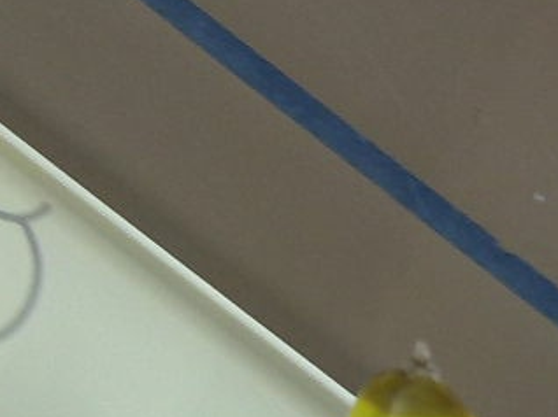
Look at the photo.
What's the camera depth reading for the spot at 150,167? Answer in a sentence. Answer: That's 26.0cm.
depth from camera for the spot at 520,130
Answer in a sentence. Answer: It's 25.1cm away.
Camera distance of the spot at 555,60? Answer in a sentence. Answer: It's about 25.3cm away.
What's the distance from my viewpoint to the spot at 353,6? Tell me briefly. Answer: Estimated at 26.1cm.
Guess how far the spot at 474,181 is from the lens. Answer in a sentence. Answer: It's about 25.1cm away.
